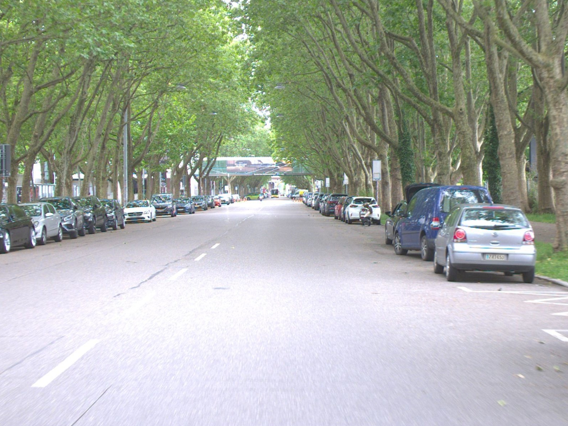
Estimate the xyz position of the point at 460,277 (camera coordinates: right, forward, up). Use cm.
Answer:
(327, 2268, -119)

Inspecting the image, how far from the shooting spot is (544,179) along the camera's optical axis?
74.2m

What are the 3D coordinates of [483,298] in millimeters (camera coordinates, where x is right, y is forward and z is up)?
(3120, 19222, -1330)

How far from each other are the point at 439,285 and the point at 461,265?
0.94m

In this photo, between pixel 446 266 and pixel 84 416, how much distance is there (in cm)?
1743

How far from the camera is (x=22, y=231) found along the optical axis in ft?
117

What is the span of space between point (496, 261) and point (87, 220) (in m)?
26.5

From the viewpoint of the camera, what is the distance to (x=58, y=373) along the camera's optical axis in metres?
10.4

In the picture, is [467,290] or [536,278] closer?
[467,290]

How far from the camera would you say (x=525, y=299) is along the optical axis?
62.8ft

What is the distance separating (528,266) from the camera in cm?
2226

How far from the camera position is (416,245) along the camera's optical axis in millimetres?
31706

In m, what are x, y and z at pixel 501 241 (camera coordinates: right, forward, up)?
(3.96, 22.34, -0.51)

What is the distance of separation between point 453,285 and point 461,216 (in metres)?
2.51

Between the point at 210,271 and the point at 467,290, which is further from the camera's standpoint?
the point at 210,271

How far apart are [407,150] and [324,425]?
5635cm

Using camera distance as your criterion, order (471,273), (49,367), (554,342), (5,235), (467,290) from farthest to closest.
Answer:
(5,235)
(471,273)
(467,290)
(554,342)
(49,367)

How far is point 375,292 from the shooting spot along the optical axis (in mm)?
20071

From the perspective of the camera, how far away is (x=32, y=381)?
10.1 metres

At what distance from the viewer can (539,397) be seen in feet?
31.0

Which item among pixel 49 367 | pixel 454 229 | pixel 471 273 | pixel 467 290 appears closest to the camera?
pixel 49 367

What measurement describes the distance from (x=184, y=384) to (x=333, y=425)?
82.5 inches

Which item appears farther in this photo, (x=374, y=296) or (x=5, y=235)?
(x=5, y=235)
